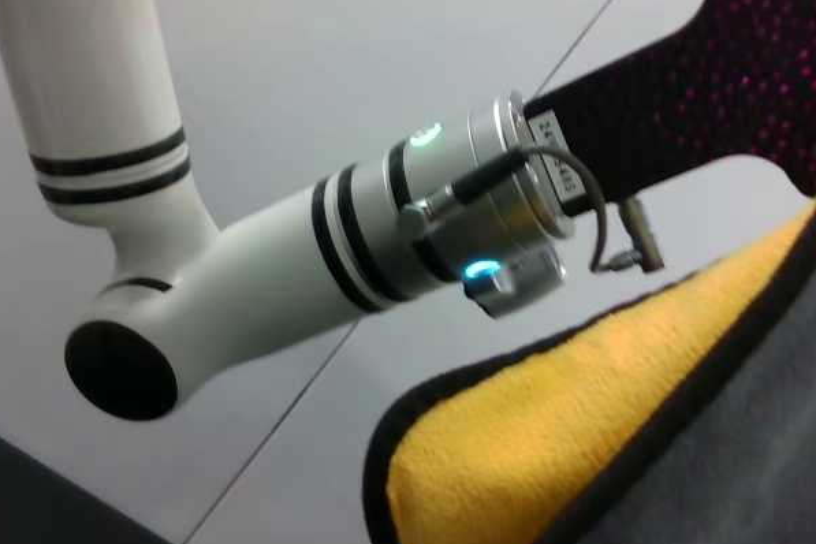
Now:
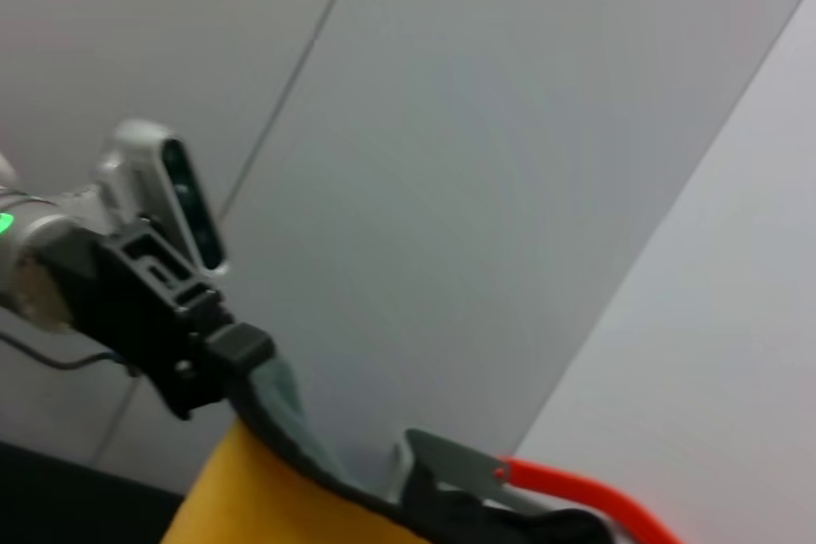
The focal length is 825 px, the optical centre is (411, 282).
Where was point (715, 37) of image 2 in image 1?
out of view
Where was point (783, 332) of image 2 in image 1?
out of view
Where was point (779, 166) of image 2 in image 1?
out of view
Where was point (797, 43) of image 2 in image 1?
out of view
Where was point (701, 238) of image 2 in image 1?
out of view
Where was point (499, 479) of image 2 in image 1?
out of view
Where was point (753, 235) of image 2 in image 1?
out of view
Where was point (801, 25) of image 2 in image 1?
out of view
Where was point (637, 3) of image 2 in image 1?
out of view
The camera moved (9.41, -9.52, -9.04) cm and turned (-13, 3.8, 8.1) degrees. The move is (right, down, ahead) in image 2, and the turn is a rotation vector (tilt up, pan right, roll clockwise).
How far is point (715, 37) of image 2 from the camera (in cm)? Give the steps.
Same point in image 1: out of view, so can't triangulate
Estimated depth: about 78.7 cm
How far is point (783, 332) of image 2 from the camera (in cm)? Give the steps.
Same point in image 1: out of view, so can't triangulate
Estimated depth: about 68.3 cm
